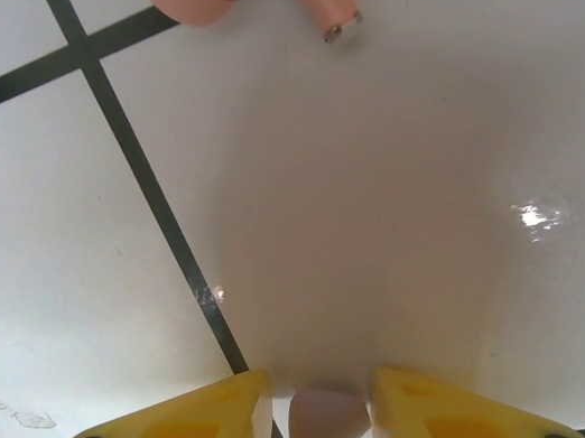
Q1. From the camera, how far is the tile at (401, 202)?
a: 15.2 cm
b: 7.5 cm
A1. b

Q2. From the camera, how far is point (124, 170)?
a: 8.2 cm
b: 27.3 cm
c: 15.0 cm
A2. a

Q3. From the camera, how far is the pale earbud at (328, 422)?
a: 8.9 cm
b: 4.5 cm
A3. a

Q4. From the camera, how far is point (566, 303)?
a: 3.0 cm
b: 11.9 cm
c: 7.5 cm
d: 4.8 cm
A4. c

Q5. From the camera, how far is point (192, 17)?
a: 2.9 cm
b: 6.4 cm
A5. b

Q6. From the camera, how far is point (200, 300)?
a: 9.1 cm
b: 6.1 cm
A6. a

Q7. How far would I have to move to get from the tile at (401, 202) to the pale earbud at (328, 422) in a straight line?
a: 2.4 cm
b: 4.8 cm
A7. b

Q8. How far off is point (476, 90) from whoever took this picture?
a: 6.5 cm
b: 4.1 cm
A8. a

